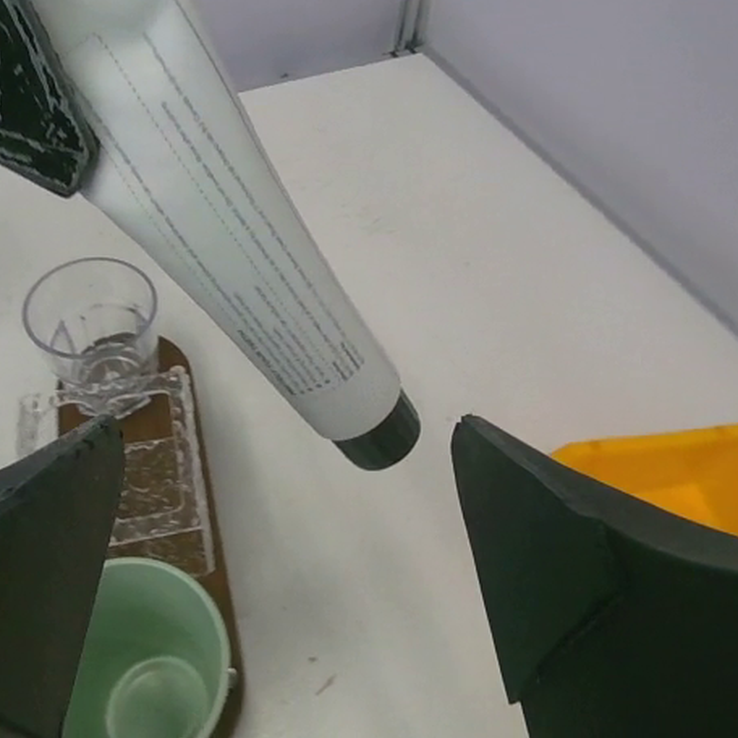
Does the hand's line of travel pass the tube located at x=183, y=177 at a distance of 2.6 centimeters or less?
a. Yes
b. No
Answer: b.
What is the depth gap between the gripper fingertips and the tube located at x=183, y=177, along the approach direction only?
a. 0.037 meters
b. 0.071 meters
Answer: a.
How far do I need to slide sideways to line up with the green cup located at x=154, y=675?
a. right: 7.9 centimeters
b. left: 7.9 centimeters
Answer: b.
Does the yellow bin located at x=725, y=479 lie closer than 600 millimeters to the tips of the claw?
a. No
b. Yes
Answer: b.
